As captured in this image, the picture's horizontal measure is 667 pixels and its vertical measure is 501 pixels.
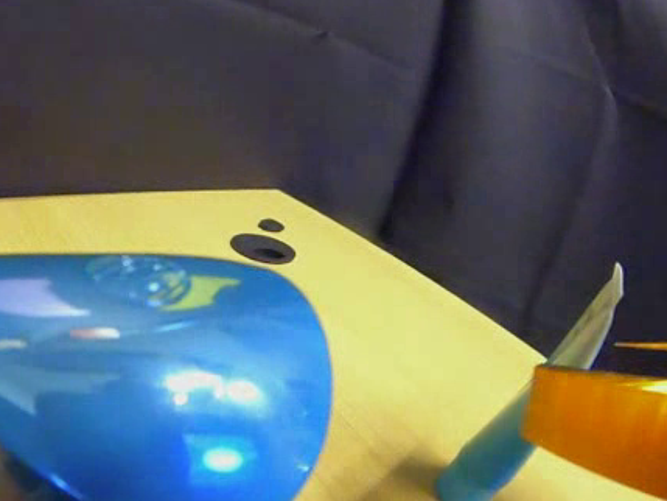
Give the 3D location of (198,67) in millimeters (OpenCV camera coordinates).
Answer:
(-100, -175, 386)

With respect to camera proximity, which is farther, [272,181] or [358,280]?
[272,181]

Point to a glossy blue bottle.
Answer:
(118, 406)

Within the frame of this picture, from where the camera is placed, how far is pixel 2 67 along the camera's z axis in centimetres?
26.4

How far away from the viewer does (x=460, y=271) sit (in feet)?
2.448

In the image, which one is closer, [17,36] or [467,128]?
[17,36]

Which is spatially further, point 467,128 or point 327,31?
point 467,128

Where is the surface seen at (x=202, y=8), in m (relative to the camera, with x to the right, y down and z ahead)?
(-0.084, -0.224, 0.357)

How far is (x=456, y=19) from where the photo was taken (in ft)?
2.058

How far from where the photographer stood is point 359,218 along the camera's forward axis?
67.9 centimetres

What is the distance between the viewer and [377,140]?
61.8cm

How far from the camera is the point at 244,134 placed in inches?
18.40

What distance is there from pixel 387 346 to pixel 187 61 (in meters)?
0.292

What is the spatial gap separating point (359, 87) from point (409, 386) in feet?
1.250

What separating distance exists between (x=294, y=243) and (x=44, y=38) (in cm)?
28.3

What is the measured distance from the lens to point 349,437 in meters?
0.243

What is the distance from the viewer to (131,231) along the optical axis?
36.4 cm

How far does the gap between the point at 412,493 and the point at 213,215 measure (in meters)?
0.318

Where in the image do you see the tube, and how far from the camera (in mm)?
[506, 425], 197 mm
